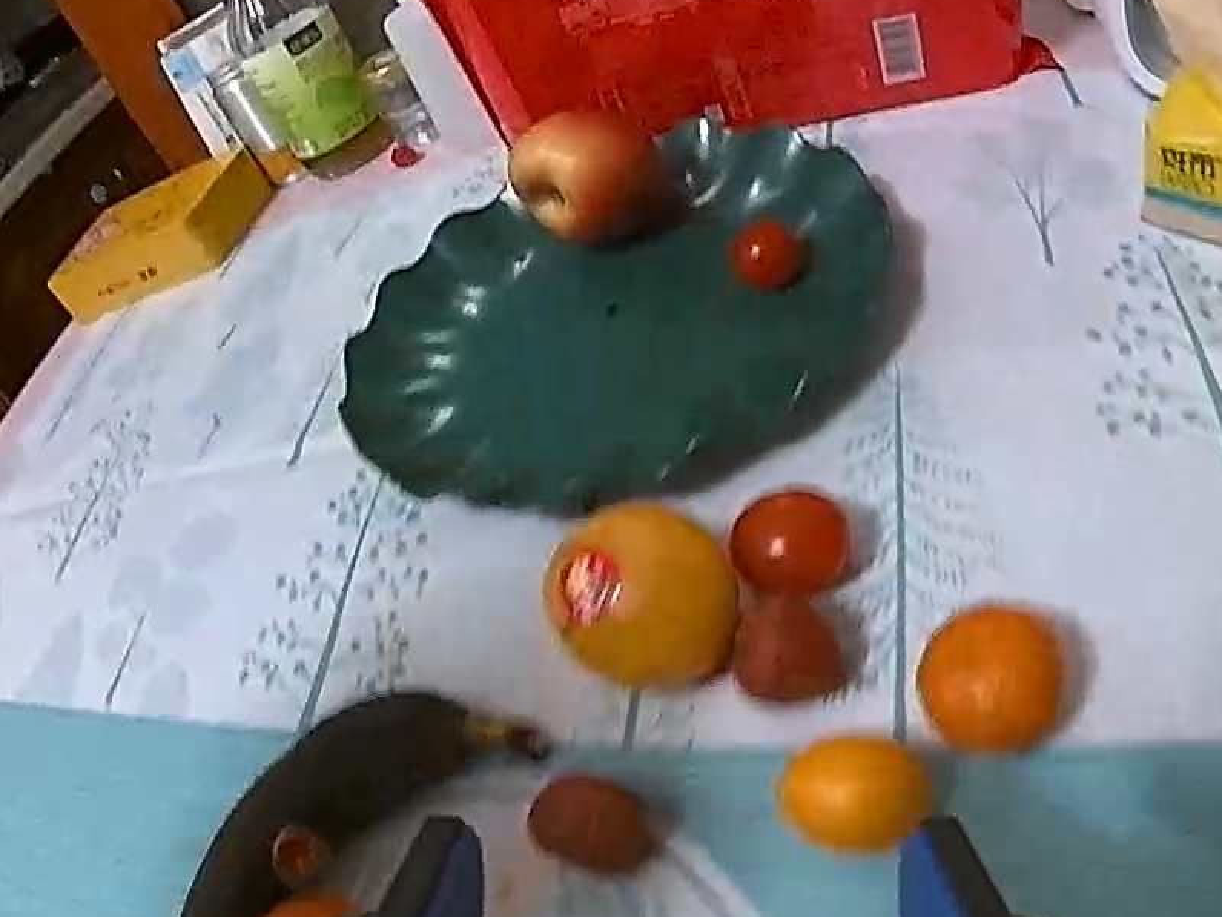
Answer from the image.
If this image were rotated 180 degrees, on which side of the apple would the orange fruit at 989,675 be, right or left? left
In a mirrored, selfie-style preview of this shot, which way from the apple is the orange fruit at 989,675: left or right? left
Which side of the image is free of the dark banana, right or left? right
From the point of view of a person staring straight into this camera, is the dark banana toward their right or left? right
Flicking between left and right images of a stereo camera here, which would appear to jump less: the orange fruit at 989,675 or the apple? the apple
